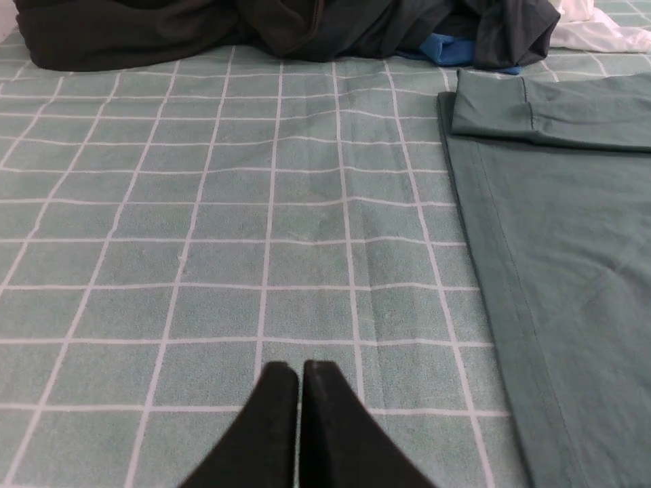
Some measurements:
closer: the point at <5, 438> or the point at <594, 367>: The point at <5, 438>
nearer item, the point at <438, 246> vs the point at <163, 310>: The point at <163, 310>
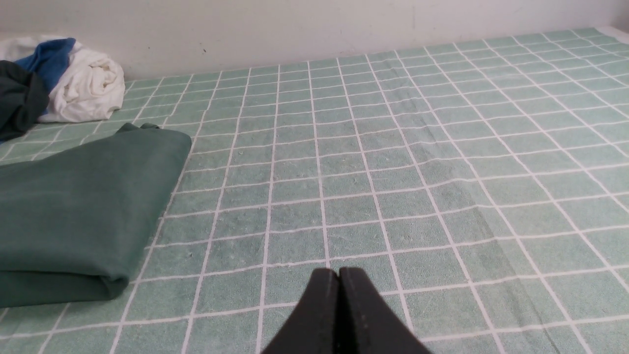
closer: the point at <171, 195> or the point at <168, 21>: The point at <171, 195>
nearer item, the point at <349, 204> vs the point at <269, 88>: The point at <349, 204>
